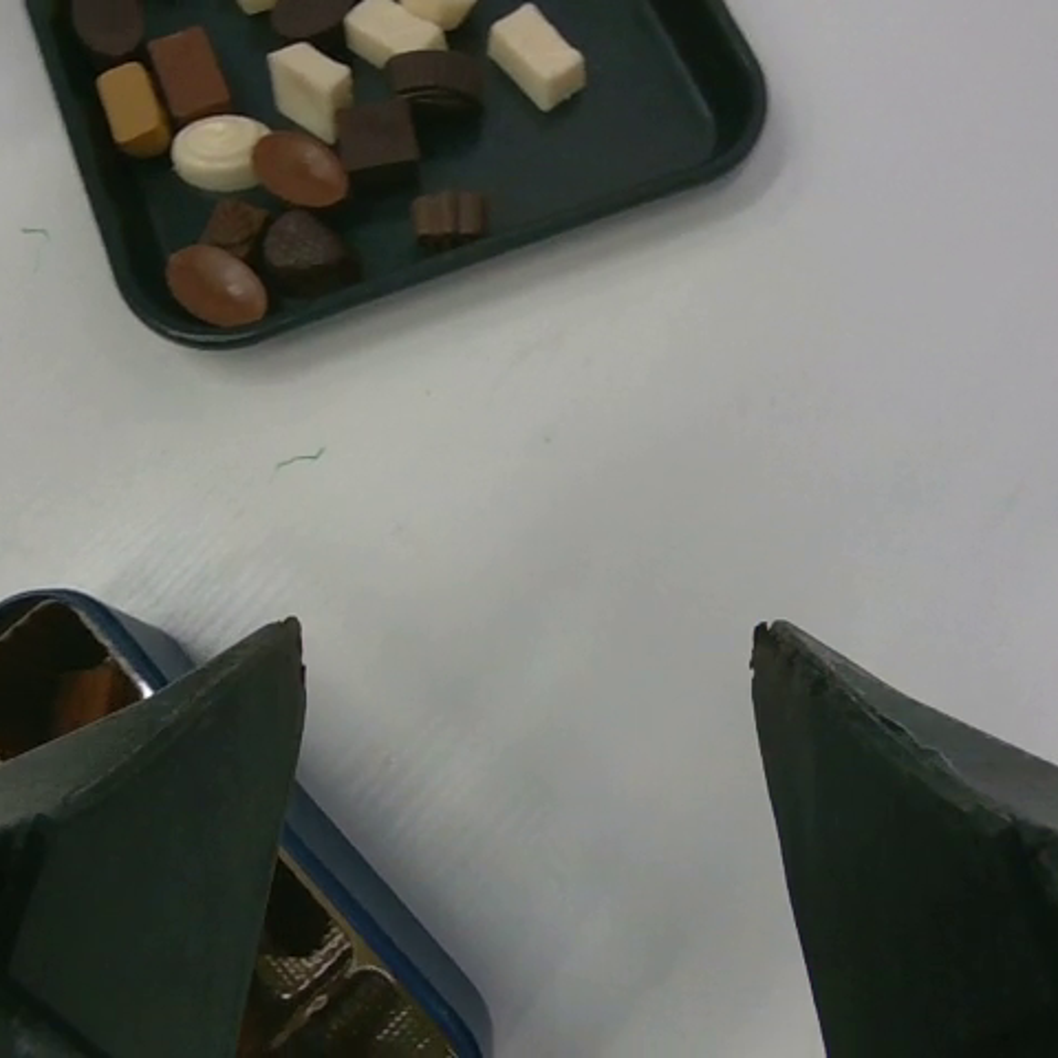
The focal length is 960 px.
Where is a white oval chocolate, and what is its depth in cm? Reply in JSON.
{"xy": [212, 148], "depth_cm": 34.1}
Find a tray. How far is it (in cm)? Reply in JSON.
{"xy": [660, 126], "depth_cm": 36.3}
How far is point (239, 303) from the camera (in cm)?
32.1
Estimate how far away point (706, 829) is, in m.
0.294
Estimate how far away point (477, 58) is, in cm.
37.0
